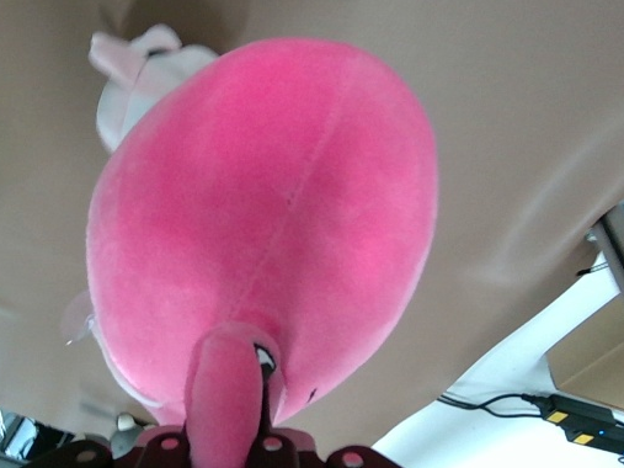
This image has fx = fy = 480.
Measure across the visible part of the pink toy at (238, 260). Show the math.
True span ≈ 15.0 cm
Endpoints: (137, 397), (385, 64)
Span in the image = √((385 - 137)² + (397 - 64)²) = 415 px
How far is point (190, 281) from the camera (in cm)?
14.6
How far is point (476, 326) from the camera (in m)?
0.735
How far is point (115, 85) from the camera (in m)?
0.419
